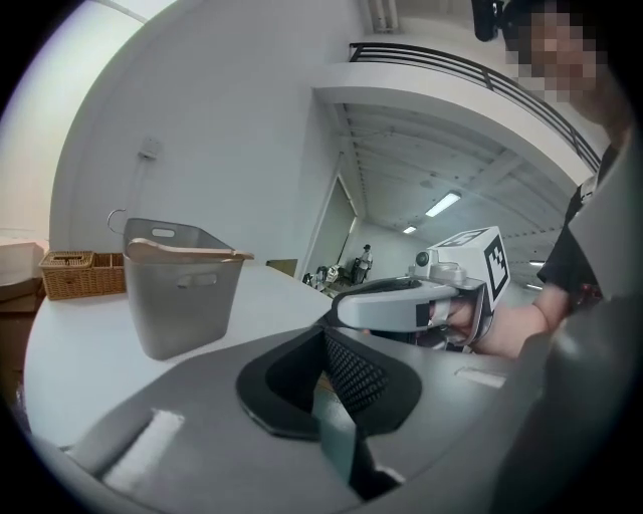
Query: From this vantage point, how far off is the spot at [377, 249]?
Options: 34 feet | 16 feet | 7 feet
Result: 16 feet
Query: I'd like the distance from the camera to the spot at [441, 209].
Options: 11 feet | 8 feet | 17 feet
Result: 8 feet
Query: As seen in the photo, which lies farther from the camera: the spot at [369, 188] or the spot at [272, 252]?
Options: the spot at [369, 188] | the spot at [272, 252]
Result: the spot at [369, 188]
